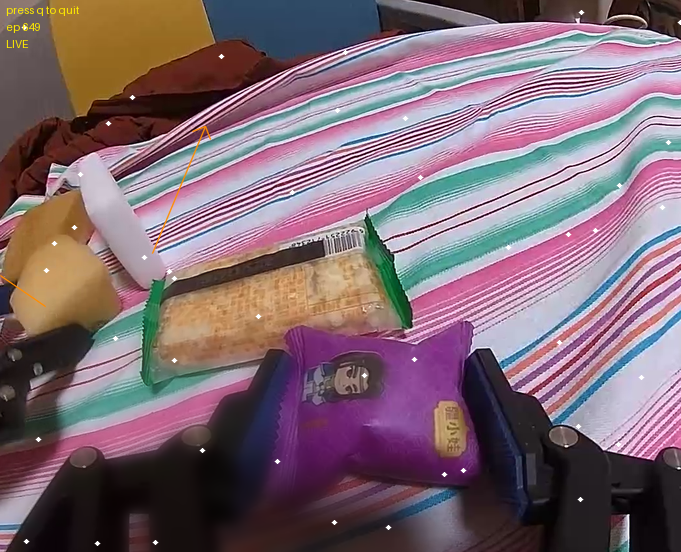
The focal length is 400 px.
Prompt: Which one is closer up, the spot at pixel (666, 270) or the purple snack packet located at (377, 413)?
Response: The purple snack packet located at (377, 413)

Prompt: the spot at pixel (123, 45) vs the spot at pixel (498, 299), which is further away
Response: The spot at pixel (123, 45)

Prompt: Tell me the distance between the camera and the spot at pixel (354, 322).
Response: 13.4 centimeters

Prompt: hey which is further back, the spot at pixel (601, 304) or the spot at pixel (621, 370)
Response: The spot at pixel (601, 304)

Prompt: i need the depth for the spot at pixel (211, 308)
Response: 14.7 centimeters

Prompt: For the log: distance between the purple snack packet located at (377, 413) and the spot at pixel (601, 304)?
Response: 9.1 centimeters

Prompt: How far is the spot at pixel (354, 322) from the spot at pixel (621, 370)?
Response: 9.0 centimeters

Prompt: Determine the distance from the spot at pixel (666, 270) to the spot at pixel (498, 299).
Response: 7.2 centimeters

